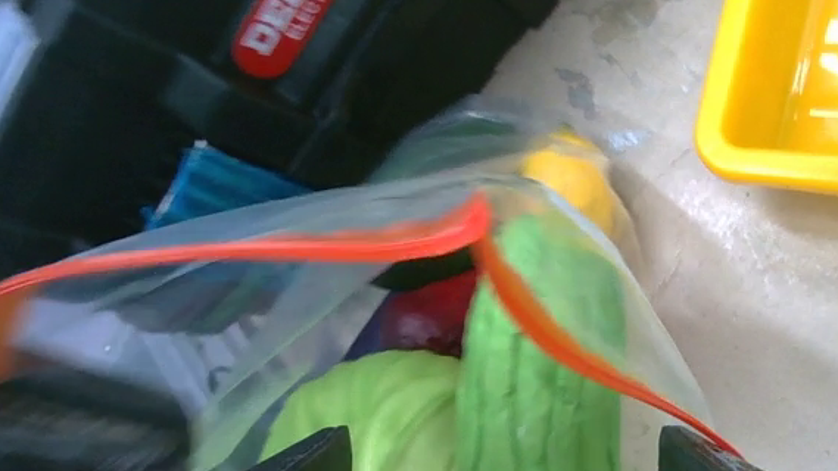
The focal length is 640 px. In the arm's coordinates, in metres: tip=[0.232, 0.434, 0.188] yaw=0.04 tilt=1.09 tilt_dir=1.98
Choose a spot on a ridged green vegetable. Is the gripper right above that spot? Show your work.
Ridged green vegetable: at (536, 436)
Where the gripper would land: (525, 439)
Offset right in the image ≈ 0.002 m
Offset up in the image ≈ 0.000 m
Image right, in the arm's axes = (cos(yaw), sin(yaw)) = (cos(0.04), sin(0.04)) = (0.999, 0.040)
Image up, in the arm's axes = (-sin(yaw), cos(yaw)) = (-0.040, 0.999)
Move = offset right × image right + offset up × image up = 0.002 × (0.999, 0.040) + 0.000 × (-0.040, 0.999) = (0.002, 0.000) m
Goal = tip + move = (0.232, 0.434) + (0.002, 0.000) = (0.234, 0.434) m
Length of the move = √(0.002² + 0.000²) = 0.002 m
Lined up (within 0.02 m)? 0.002 < 0.02, so yes
